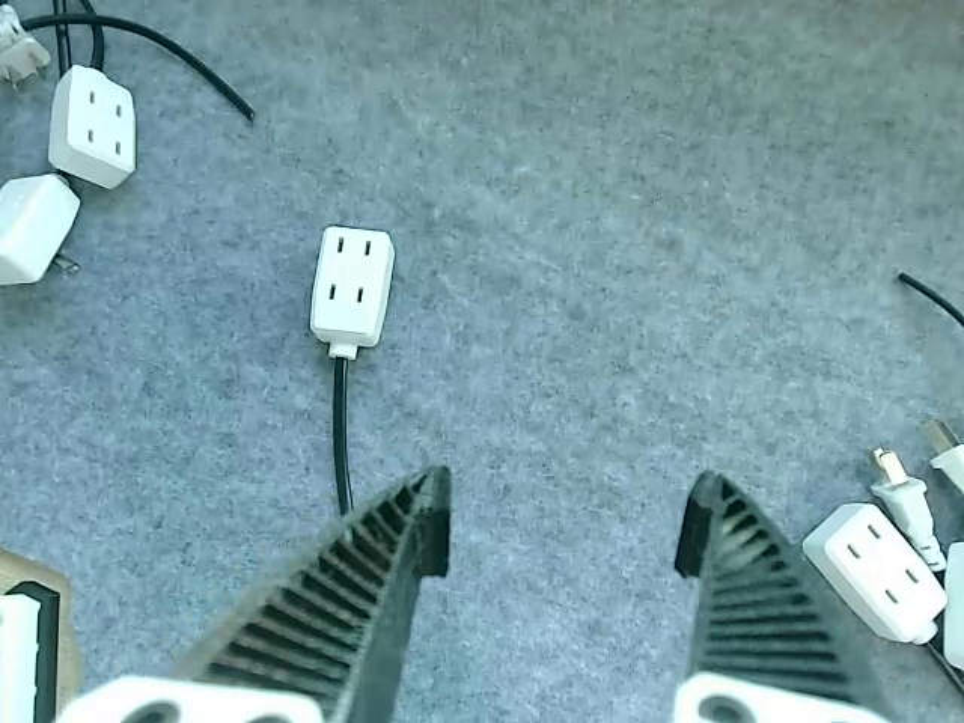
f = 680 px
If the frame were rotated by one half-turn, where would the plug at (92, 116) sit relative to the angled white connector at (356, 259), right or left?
Right
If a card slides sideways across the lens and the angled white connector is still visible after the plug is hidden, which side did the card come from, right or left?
Left
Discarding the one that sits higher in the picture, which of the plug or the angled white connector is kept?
The angled white connector
